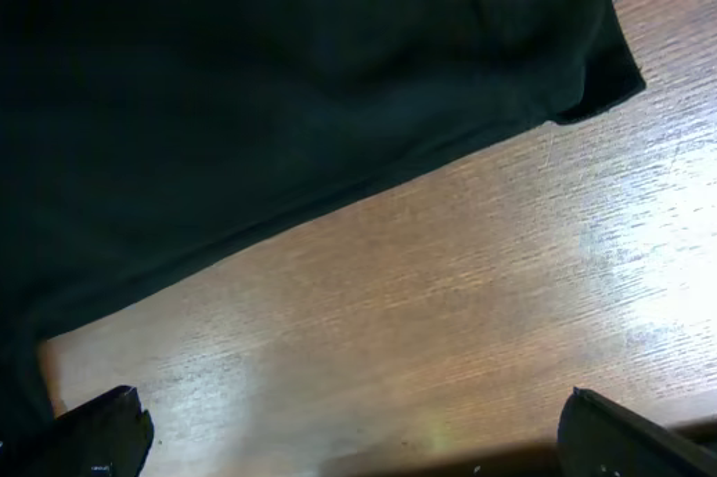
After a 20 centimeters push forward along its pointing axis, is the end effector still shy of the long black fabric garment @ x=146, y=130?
no

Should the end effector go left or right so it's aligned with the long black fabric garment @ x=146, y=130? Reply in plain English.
Confirmed: left.

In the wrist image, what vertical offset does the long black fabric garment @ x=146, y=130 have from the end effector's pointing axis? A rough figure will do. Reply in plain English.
Estimate: 3 centimeters up.

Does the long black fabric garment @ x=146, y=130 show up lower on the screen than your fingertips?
No.

